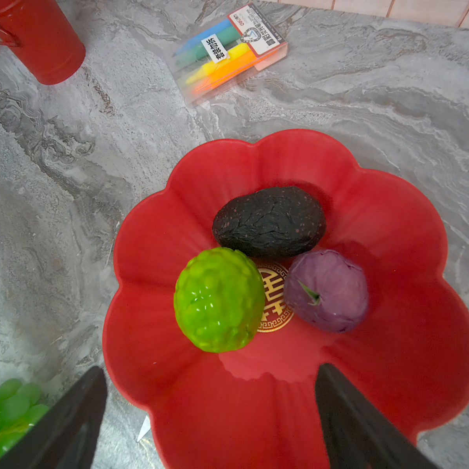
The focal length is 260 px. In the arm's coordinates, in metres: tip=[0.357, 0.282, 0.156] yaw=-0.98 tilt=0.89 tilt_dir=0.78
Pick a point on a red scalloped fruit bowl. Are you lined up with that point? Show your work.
Red scalloped fruit bowl: pixel (230, 406)
Where the gripper would land, going straight down: (249, 365)
Error right in the image: about -0.014 m
Error up in the image: about -0.026 m
Image right, in the arm's axes = (cos(yaw), sin(yaw)) = (cos(-0.98), sin(-0.98)) = (0.557, -0.830)
Image up, in the arm's axes = (-sin(yaw), cos(yaw)) = (0.830, 0.557)
Move = error right * image right + error up * image up = -0.014 * (0.557, -0.830) + (-0.026) * (0.830, 0.557) = (-0.029, -0.003) m
New position = tip + move = (0.357, 0.282) + (-0.029, -0.003) = (0.328, 0.279) m
Distance to move = sqrt((-0.029)^2 + (-0.003)^2) = 0.029 m
Lined up (within 0.02 m)? 0.029 >= 0.02, so no
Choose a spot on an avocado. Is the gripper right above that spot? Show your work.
Avocado: pixel (269, 223)
Where the gripper would land, going straight down: (249, 365)
Error right in the image: about 0.024 m
Error up in the image: about 0.095 m
Image right, in the arm's axes = (cos(yaw), sin(yaw)) = (cos(-0.98), sin(-0.98)) = (0.557, -0.830)
Image up, in the arm's axes = (-sin(yaw), cos(yaw)) = (0.830, 0.557)
Move = error right * image right + error up * image up = 0.024 * (0.557, -0.830) + 0.095 * (0.830, 0.557) = (0.092, 0.033) m
New position = tip + move = (0.357, 0.282) + (0.092, 0.033) = (0.449, 0.315) m
Distance to move = sqrt(0.092^2 + 0.033^2) = 0.098 m
Lined up (within 0.02 m)? 0.098 >= 0.02, so no
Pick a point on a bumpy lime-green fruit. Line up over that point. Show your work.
Bumpy lime-green fruit: pixel (219, 297)
Where the gripper would land, going straight down: (249, 365)
Error right in the image: about -0.012 m
Error up in the image: about 0.040 m
Image right, in the arm's axes = (cos(yaw), sin(yaw)) = (cos(-0.98), sin(-0.98)) = (0.557, -0.830)
Image up, in the arm's axes = (-sin(yaw), cos(yaw)) = (0.830, 0.557)
Move = error right * image right + error up * image up = -0.012 * (0.557, -0.830) + 0.040 * (0.830, 0.557) = (0.027, 0.032) m
New position = tip + move = (0.357, 0.282) + (0.027, 0.032) = (0.384, 0.314) m
Distance to move = sqrt(0.027^2 + 0.032^2) = 0.042 m
Lined up to begin with (within 0.02 m)? 0.042 >= 0.02, so no
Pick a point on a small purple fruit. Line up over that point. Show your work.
Small purple fruit: pixel (326, 282)
Where the gripper would land, going straight down: (249, 365)
Error right in the image: about 0.059 m
Error up in the image: about 0.051 m
Image right, in the arm's axes = (cos(yaw), sin(yaw)) = (cos(-0.98), sin(-0.98)) = (0.557, -0.830)
Image up, in the arm's axes = (-sin(yaw), cos(yaw)) = (0.830, 0.557)
Move = error right * image right + error up * image up = 0.059 * (0.557, -0.830) + 0.051 * (0.830, 0.557) = (0.075, -0.021) m
New position = tip + move = (0.357, 0.282) + (0.075, -0.021) = (0.432, 0.261) m
Distance to move = sqrt(0.075^2 + (-0.021)^2) = 0.078 m
Lined up to begin with (within 0.02 m)? 0.078 >= 0.02, so no
